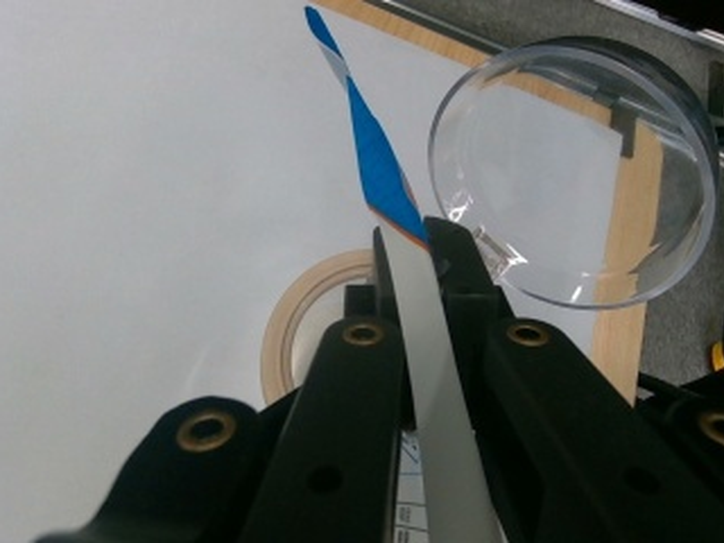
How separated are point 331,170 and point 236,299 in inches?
3.69

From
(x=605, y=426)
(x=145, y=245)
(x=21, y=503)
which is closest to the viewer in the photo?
(x=605, y=426)

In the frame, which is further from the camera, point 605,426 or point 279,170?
point 279,170

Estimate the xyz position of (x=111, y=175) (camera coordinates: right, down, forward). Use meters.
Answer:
(-0.134, -0.052, 0.269)

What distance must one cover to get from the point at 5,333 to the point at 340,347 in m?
0.228

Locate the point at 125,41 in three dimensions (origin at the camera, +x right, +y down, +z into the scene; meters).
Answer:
(-0.140, -0.137, 0.297)

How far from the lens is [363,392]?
2.62 inches

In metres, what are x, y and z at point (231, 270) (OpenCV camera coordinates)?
(-0.068, -0.001, 0.263)

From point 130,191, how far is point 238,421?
23.9cm

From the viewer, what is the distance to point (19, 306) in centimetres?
24.1

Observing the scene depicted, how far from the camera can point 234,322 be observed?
0.254 m

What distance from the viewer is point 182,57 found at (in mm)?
300

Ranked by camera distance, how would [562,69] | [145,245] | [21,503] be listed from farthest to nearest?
[145,245] → [21,503] → [562,69]

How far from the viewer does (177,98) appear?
0.290 m

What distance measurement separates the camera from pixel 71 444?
0.740ft

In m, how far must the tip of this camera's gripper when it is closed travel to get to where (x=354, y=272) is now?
0.065

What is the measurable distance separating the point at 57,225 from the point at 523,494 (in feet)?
0.875

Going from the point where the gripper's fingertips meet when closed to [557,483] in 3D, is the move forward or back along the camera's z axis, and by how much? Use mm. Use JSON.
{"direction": "back", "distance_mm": 57}

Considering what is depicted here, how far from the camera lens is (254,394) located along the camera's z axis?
0.802ft

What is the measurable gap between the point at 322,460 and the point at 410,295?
1.77 inches

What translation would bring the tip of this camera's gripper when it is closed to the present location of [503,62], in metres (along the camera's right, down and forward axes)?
(0.020, -0.054, 0.009)

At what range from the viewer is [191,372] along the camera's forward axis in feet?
0.798

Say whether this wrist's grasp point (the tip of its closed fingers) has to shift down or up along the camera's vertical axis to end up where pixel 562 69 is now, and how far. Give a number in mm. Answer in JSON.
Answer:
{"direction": "up", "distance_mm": 50}

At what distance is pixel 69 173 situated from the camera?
0.871 feet

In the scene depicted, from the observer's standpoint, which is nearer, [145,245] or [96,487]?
[96,487]

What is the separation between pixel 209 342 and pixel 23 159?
0.456ft

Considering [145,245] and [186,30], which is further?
[186,30]
